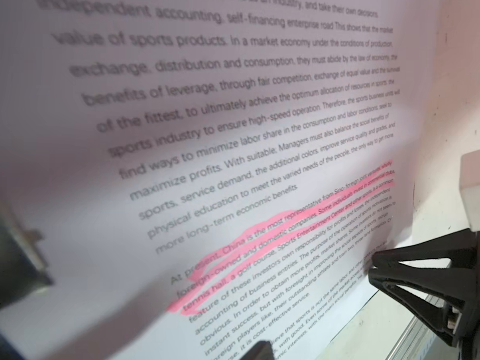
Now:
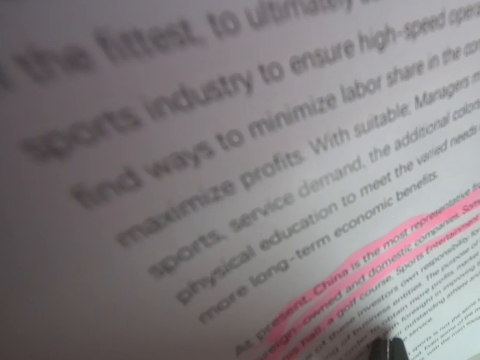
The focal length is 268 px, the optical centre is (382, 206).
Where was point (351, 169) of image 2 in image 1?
[245, 177]
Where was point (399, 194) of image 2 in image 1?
[274, 195]
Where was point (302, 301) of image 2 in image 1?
[215, 256]
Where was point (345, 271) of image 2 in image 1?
[243, 240]
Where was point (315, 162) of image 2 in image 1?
[223, 174]
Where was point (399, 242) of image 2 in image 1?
[278, 227]
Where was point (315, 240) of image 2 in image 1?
[225, 215]
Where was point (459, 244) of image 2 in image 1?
[317, 234]
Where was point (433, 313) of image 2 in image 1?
[307, 288]
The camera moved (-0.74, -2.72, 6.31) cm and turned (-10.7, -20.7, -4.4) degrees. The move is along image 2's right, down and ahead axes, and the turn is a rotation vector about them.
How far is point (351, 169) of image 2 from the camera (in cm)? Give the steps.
In image 1: (245, 177)
Lens distortion: small
With the camera's turn undone = (245, 177) rotated by (10.7, 20.7, 4.4) degrees = (353, 124)
Shift in y = 124 − 169 = -45 px
Pixels from centre = 124 − 206 = -82 px
Depth = (focal length × move down − pixels from centre × move ahead) / shift = (268 × (-2.72) − (-82) × 6.31) / (-45) = (-728.96 − (-517.42)) / (-45) = -211.54 / (-45) = 4.7 cm
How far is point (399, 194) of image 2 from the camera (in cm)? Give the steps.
In image 1: (274, 195)
Lens distortion: small
With the camera's turn undone = (274, 195) rotated by (10.7, 20.7, 4.4) degrees = (378, 142)
Shift in y = 142 − 194 = -52 px
Pixels from centre = 142 − 206 = -64 px
Depth = (focal length × move down − pixels from centre × move ahead) / shift = (268 × (-2.72) − (-64) × 6.31) / (-52) = (-728.96 − (-403.84)) / (-52) = -325.12 / (-52) = 6.3 cm
